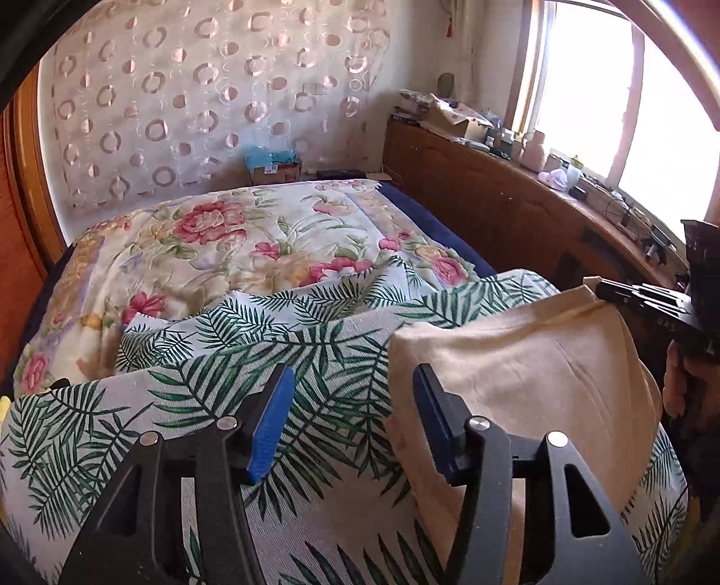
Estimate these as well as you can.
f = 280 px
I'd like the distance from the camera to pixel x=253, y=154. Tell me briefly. The distance between the lens and pixel x=253, y=154 is 142.8 centimeters.
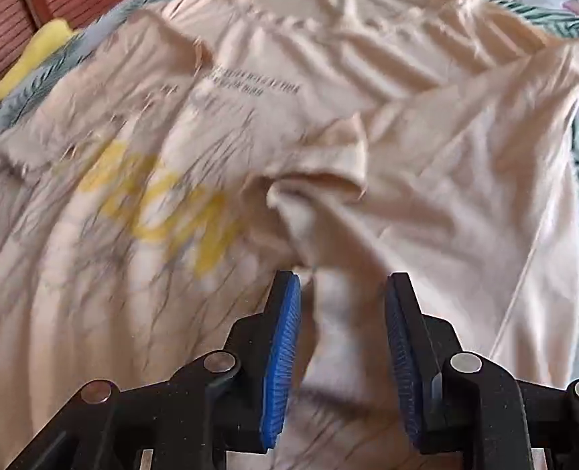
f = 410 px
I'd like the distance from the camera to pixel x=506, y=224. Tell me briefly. The distance between the lens and pixel x=506, y=224 is 15.7 centimeters.
